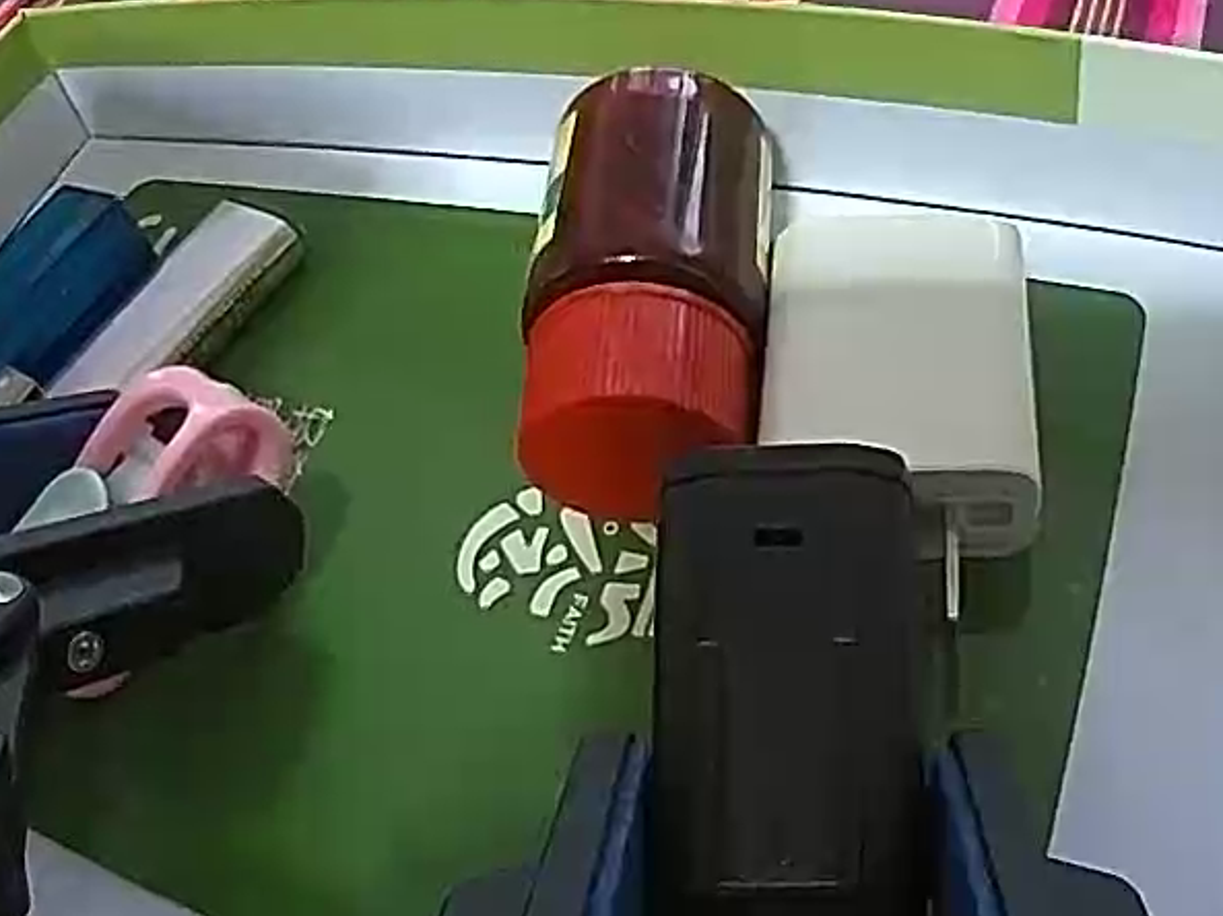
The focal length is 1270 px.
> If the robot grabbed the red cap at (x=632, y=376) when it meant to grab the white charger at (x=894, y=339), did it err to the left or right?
left
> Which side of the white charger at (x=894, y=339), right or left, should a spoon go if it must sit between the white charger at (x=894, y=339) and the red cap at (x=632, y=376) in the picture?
left
